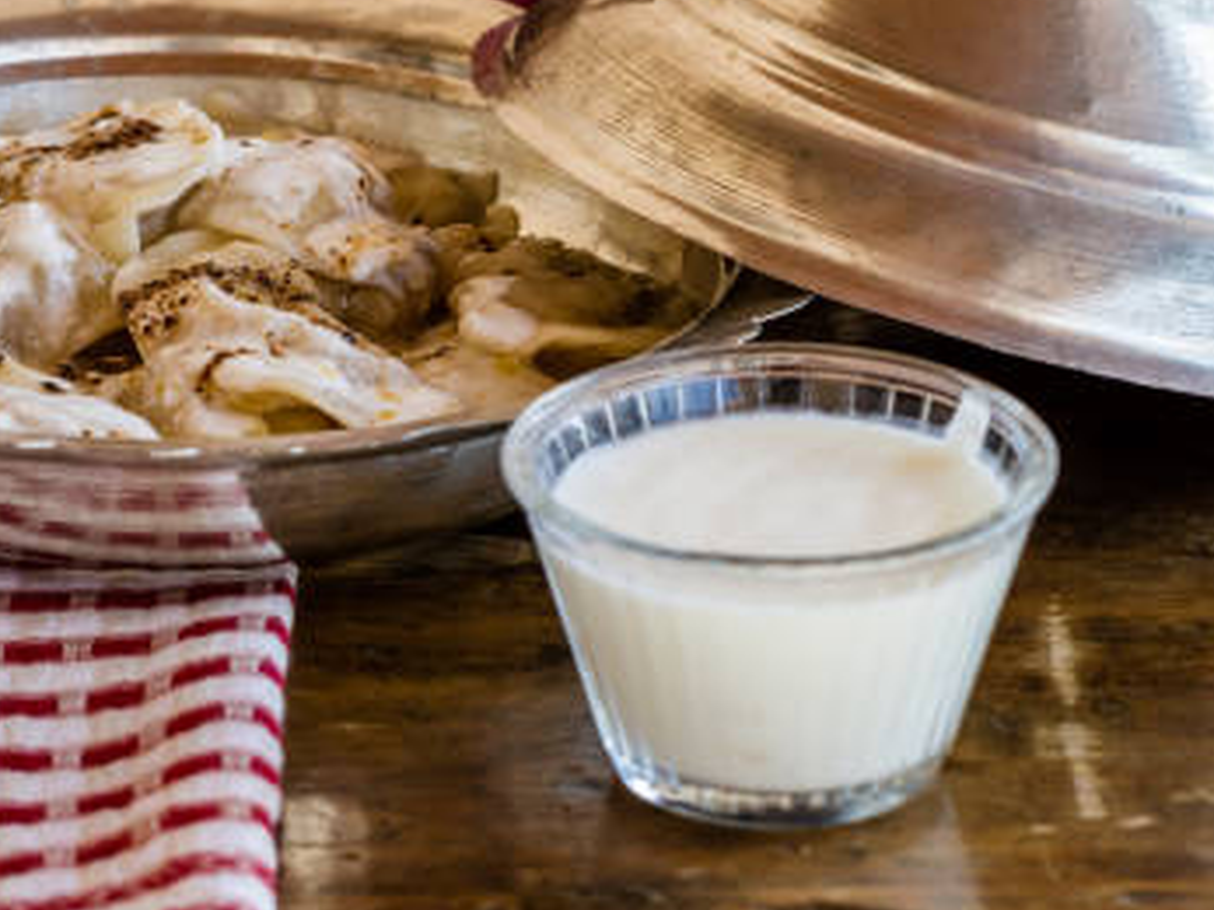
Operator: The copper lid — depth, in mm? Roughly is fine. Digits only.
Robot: 711
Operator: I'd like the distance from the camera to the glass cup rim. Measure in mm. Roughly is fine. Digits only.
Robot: 670
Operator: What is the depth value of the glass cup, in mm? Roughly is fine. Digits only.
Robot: 614
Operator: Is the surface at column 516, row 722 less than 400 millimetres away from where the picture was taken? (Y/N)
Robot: N.
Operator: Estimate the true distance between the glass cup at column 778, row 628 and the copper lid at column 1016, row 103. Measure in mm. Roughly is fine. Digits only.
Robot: 136
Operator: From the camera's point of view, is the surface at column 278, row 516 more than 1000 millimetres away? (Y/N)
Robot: N.
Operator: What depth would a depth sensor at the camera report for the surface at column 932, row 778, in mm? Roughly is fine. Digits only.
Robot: 649
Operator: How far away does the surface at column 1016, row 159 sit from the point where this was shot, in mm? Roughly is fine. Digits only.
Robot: 708
